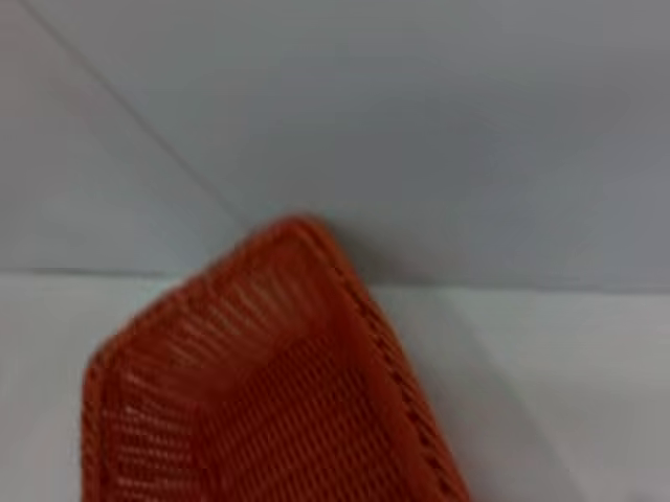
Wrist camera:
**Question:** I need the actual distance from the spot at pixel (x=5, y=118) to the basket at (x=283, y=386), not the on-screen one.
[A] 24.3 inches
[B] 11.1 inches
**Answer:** B

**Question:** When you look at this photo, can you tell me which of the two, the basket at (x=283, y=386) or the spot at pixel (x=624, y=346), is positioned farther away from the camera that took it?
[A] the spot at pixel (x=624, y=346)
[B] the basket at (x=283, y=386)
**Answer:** B

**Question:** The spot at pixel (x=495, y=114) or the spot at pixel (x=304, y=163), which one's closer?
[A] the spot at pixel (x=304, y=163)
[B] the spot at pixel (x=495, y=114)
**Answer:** B

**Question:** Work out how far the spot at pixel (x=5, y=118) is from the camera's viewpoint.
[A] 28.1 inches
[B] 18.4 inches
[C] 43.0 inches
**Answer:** B

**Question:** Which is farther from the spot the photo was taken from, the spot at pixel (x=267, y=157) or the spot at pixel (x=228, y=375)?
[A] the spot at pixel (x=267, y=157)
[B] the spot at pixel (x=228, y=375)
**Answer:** B

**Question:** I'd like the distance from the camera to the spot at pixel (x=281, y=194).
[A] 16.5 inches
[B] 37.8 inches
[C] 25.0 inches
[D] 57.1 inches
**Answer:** A

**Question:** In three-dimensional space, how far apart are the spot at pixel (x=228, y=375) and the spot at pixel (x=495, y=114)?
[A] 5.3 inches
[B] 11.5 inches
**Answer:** B

